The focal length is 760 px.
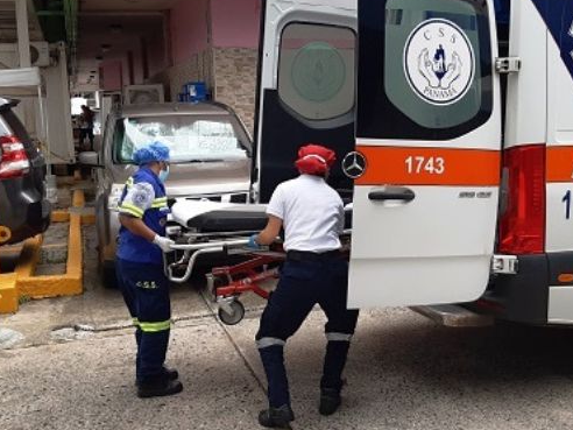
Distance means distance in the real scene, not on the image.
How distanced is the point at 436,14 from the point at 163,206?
1884mm

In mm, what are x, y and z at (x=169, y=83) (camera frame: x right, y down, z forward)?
(-2484, -2802, 16229)

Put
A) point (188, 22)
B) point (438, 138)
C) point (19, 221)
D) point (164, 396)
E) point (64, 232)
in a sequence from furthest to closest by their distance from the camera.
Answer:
point (188, 22), point (64, 232), point (19, 221), point (164, 396), point (438, 138)

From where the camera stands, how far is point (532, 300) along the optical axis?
3933mm

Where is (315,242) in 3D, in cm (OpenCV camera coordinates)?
(15, 14, 394)

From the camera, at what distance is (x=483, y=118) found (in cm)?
388

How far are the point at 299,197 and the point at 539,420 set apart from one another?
1791 millimetres

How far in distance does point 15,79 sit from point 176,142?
16.4ft

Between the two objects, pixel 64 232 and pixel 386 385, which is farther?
pixel 64 232

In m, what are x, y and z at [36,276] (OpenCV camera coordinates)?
(-2.35, 0.58, 7.27)

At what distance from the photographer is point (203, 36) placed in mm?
12407

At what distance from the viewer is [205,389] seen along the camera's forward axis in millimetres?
4672

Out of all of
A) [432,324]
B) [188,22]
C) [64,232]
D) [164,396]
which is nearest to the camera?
[164,396]

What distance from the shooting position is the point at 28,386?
15.9ft

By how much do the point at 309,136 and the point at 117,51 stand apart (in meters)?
22.4

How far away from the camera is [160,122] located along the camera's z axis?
8188 mm

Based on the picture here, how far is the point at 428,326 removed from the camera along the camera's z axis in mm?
5822

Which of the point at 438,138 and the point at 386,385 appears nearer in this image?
the point at 438,138

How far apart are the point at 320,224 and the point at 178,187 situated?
10.3 ft

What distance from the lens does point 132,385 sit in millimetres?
4790

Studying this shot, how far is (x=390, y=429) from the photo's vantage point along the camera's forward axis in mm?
4051

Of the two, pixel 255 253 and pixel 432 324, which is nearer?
pixel 255 253

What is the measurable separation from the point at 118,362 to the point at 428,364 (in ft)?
6.85
